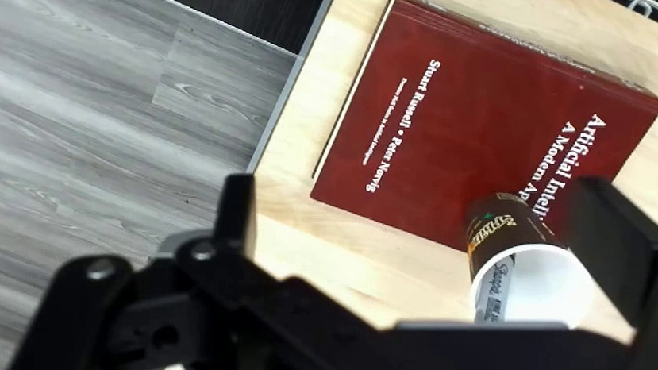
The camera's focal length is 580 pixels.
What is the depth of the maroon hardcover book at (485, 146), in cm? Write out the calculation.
Real span ~ 19.8 cm
Edge pixels: (447, 245), (527, 42)
Span in the image = sqrt((527 - 447)**2 + (245 - 42)**2) = 218 px
Depth = focal length * real span / span in the image = 580 * 19.8 / 218 = 52.7 cm
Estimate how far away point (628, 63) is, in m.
0.506
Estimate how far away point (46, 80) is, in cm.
149.0
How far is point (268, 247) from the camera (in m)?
0.604
